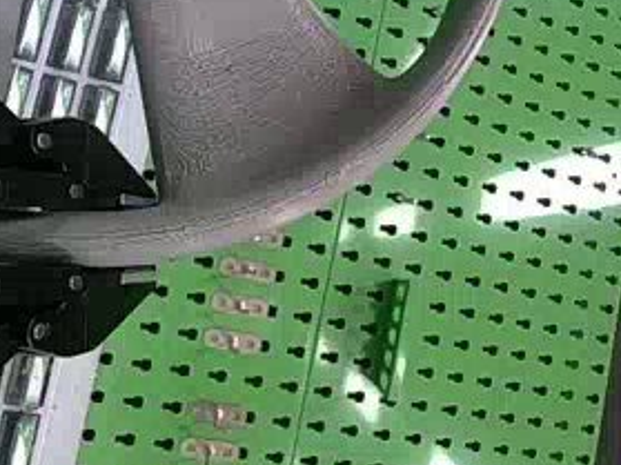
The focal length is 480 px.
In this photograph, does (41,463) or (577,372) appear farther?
(577,372)

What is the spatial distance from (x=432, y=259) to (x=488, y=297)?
0.11m

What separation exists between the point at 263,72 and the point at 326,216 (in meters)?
0.54

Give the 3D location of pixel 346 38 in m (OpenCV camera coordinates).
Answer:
(0.054, -0.287, 0.713)

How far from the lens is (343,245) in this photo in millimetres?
699

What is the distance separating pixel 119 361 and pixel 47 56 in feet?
1.23

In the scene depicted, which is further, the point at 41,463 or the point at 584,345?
the point at 584,345

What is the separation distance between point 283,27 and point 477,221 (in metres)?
0.63

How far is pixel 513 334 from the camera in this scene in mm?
729

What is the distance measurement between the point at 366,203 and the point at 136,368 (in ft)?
1.27

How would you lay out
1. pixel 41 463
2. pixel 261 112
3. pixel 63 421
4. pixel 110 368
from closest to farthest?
pixel 261 112 → pixel 41 463 → pixel 63 421 → pixel 110 368

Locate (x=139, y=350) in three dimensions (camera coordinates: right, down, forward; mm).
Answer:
(-226, 157, 654)

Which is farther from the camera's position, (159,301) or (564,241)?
(564,241)

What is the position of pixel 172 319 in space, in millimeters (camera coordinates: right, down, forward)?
(-184, 117, 662)

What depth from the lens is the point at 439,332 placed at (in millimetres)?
712

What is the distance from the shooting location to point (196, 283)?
668 millimetres

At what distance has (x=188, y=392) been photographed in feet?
2.16

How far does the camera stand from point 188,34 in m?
0.16

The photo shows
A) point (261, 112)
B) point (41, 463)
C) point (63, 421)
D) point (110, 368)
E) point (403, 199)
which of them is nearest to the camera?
point (261, 112)

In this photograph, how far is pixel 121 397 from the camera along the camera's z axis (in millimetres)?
647

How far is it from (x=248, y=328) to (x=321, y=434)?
18.6 centimetres

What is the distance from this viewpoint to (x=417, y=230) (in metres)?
0.71

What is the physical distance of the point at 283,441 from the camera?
2.209 ft
